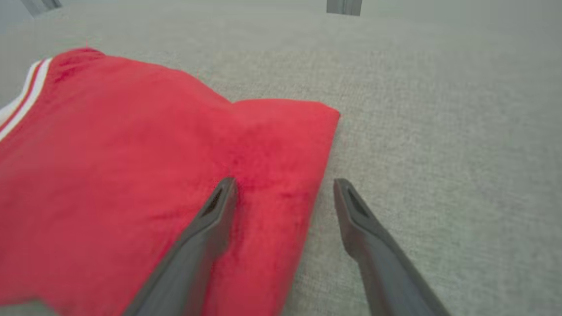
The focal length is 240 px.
### Which one is closer up, the spot at pixel (528, 179) or the spot at pixel (153, 289)? Tell me briefly.
The spot at pixel (153, 289) sits closer.

### Which one is closer up, the spot at pixel (465, 300) or the spot at pixel (469, 111)? Tell me briefly.
The spot at pixel (465, 300) sits closer.

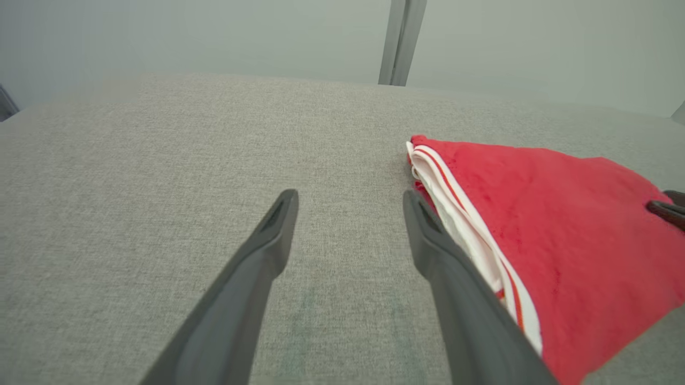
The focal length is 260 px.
### Which one is closer up, the spot at pixel (305, 183) or the spot at pixel (318, 101)? Tell me briefly.
The spot at pixel (305, 183) sits closer.

### Which one is closer up, the spot at pixel (304, 132) or the spot at pixel (389, 248)? Tell me briefly.
The spot at pixel (389, 248) sits closer.

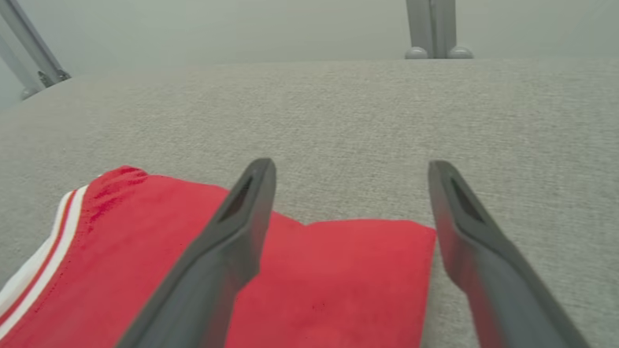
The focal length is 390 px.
### Which one is closer up, the spot at pixel (61, 31) or the spot at pixel (16, 249)? Tell me briefly.
The spot at pixel (16, 249) sits closer.

### Which one is closer up, the spot at pixel (564, 239) or the spot at pixel (284, 91)? Tell me briefly.
The spot at pixel (564, 239) sits closer.

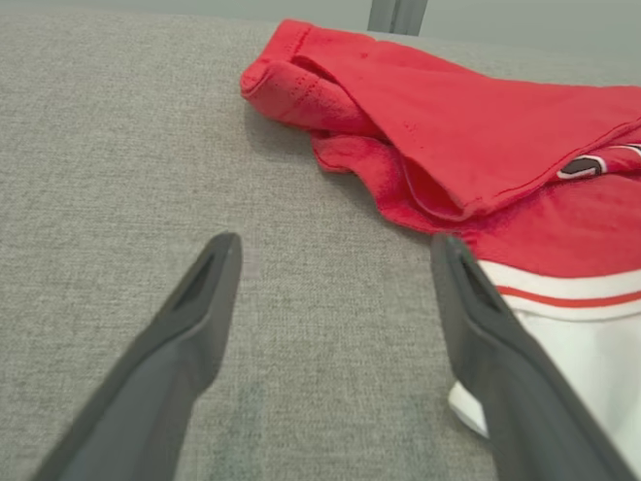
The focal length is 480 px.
### Which one is closer up, the spot at pixel (327, 395) or the spot at pixel (520, 269)? Tell me briefly.
The spot at pixel (327, 395) sits closer.

### Which one is closer up, the spot at pixel (581, 42) or the spot at pixel (206, 337)? Tell me briefly.
The spot at pixel (206, 337) sits closer.

